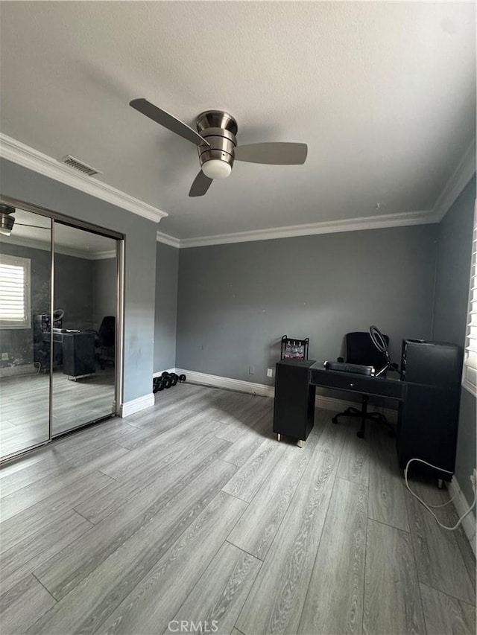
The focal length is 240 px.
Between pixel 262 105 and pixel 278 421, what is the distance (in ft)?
8.55

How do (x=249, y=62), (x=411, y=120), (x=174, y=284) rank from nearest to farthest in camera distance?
(x=249, y=62) → (x=411, y=120) → (x=174, y=284)

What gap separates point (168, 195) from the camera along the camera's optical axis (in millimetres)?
2703

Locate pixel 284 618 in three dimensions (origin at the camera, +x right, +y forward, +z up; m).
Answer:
(0.20, 1.06, -1.33)

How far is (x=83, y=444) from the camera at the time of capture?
2.34m

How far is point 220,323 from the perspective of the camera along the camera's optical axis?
4234 mm

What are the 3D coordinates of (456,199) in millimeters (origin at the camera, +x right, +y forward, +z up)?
(2027, 2229, 1102)

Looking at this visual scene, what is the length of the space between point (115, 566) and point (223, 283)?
352 cm

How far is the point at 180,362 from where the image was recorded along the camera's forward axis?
4625mm

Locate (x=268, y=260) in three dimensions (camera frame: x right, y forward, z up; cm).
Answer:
(48, 383, 92)

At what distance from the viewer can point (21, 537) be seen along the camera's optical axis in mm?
1392

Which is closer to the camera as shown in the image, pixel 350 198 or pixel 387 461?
pixel 387 461

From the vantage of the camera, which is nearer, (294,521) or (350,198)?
(294,521)

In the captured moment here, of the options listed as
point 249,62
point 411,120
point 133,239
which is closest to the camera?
point 249,62

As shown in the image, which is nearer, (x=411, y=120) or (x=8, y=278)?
(x=411, y=120)

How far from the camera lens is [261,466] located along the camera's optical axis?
210 cm

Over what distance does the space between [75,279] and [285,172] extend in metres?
2.46

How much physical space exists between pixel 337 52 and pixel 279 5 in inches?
13.7

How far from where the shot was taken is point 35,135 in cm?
179

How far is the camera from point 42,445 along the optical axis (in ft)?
7.39

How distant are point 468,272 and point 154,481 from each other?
291cm

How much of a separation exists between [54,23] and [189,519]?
2705 millimetres

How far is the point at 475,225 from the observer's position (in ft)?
5.39
